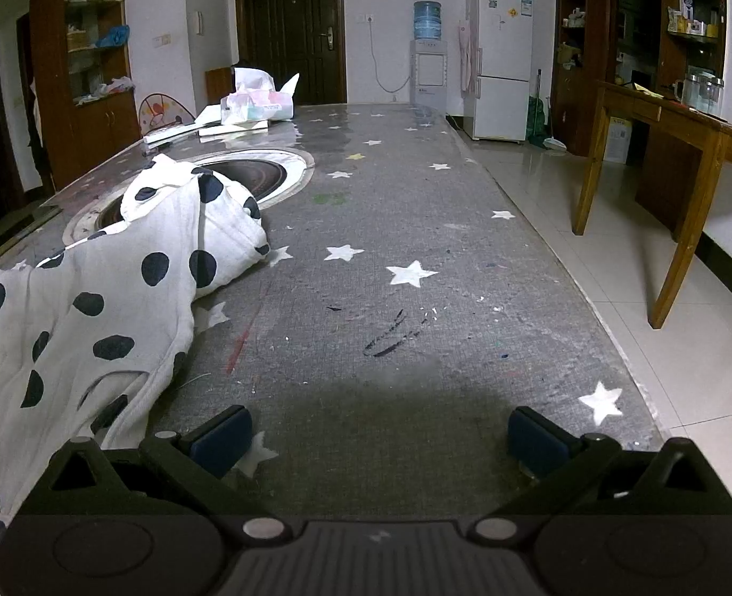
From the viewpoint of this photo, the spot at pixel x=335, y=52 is 332 centimetres away.
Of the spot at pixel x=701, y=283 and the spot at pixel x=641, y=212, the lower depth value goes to the spot at pixel x=701, y=283.
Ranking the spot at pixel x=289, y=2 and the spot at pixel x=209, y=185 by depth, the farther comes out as the spot at pixel x=289, y=2.
